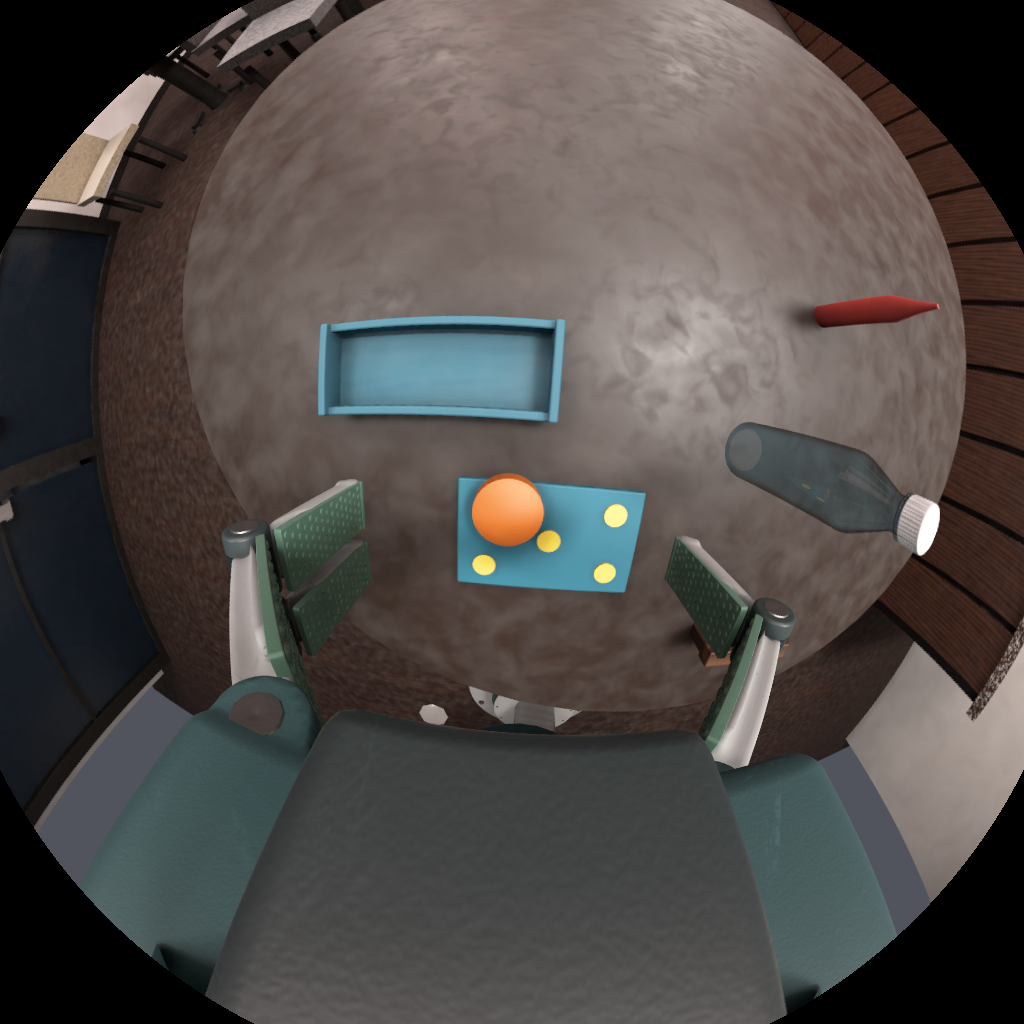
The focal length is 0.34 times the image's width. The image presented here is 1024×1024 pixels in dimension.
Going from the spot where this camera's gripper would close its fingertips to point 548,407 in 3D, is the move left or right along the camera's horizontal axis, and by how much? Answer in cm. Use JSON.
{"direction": "right", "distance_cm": 2.3}

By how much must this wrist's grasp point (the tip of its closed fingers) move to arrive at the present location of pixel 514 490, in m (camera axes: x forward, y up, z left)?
(0.085, 0.035, 0.002)

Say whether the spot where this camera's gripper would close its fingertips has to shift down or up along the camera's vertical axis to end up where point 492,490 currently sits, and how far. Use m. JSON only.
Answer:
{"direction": "up", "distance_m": 0.035}

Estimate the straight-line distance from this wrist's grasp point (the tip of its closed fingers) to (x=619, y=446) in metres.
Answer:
0.151

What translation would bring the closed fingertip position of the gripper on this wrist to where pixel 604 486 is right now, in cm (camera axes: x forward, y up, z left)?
(11.2, 4.0, -7.5)

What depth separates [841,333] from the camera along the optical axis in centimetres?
21.3

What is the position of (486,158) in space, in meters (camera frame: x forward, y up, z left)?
(0.189, 0.311, 0.022)

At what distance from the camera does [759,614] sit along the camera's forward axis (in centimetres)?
10.0

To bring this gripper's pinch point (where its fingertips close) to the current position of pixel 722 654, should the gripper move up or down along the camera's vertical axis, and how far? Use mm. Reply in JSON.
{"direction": "down", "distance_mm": 39}

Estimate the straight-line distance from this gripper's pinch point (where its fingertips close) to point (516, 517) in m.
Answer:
0.093

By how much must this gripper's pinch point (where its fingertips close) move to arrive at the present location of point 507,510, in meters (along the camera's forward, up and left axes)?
(0.090, 0.020, 0.007)

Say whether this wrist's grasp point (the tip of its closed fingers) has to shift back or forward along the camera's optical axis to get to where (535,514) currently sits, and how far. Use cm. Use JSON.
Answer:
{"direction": "forward", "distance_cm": 9.2}

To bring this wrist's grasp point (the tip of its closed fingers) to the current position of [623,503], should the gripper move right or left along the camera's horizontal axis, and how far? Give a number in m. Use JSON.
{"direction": "right", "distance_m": 0.091}

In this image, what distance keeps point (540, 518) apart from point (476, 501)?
0.052 metres

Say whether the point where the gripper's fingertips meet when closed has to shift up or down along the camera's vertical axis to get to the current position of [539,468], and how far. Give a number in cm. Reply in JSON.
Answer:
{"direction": "up", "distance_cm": 5.5}

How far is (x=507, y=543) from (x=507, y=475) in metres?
0.054

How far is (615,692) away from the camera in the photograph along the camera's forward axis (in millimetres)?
371

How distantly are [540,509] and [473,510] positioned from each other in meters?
0.052

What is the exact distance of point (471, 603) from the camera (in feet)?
1.091

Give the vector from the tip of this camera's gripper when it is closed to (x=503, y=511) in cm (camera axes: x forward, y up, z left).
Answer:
(9.0, 1.9, 1.0)
